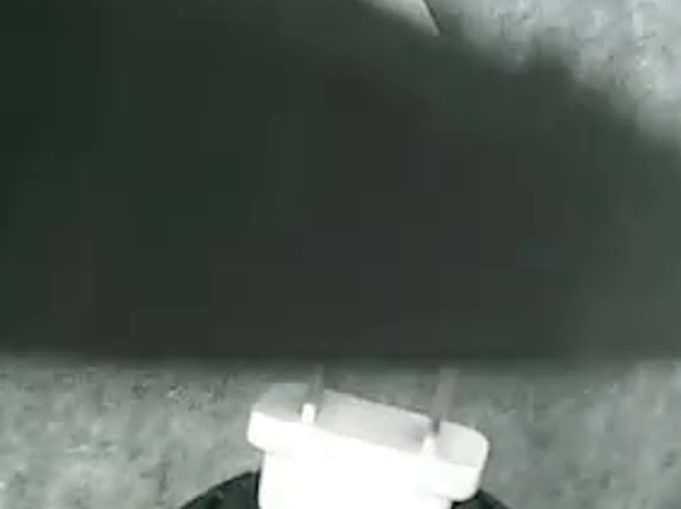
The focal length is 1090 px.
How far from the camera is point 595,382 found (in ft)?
0.791

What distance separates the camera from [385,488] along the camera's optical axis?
11.2 centimetres

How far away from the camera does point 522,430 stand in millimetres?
237

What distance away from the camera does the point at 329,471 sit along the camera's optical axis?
0.112 m

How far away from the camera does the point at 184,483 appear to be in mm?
223

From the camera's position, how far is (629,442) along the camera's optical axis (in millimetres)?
243

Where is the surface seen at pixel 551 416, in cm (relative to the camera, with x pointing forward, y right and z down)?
(23.9, 4.7, 3.6)

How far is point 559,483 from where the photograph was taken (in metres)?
0.240

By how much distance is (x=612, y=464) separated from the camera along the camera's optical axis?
243mm

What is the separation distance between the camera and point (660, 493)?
246mm
